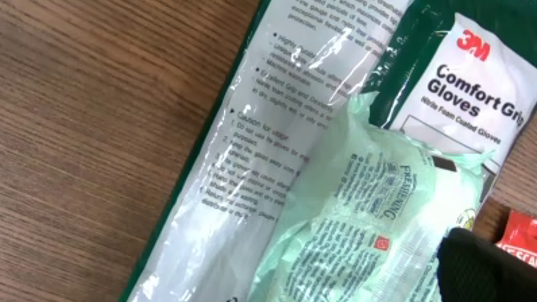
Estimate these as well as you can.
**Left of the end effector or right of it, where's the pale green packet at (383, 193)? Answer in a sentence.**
To center on the pale green packet at (383, 193), the arm must translate right.

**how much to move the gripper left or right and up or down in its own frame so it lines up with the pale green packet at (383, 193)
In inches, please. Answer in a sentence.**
To center the pale green packet at (383, 193) on the tool axis, the gripper moves 2.3 inches to the right and 0.9 inches down.

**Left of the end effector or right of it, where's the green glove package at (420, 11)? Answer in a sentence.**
To center on the green glove package at (420, 11), the arm must translate right.

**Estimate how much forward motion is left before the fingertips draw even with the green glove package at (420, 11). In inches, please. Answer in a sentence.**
Looking down the gripper's axis, the fingertips are behind the green glove package at (420, 11) by 4.2 inches.

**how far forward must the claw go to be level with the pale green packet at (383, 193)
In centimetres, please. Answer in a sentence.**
In the gripper's forward direction, the gap from the tips to the pale green packet at (383, 193) measures 5.1 centimetres.

